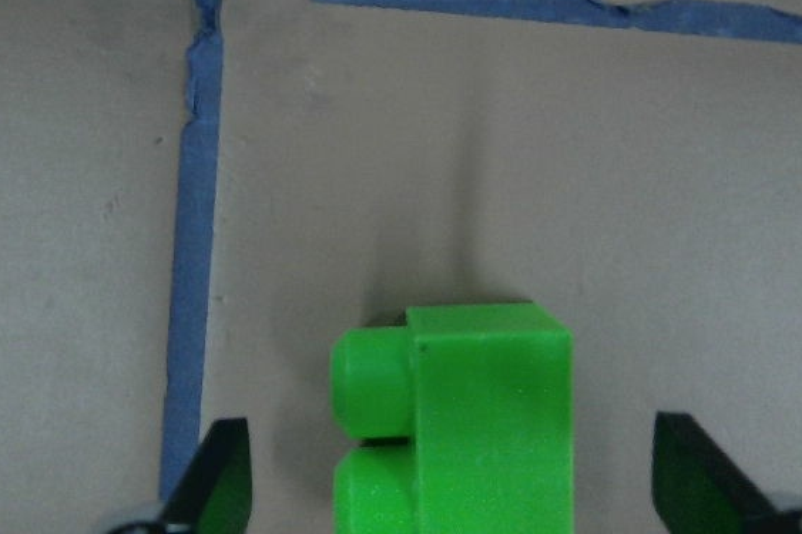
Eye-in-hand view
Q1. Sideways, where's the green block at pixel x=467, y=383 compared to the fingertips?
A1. For the fingers to line up with the green block at pixel x=467, y=383, the hand should shift 0.4 centimetres to the right.

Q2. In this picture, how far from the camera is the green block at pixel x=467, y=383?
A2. The range from the camera to the green block at pixel x=467, y=383 is 15.4 centimetres.

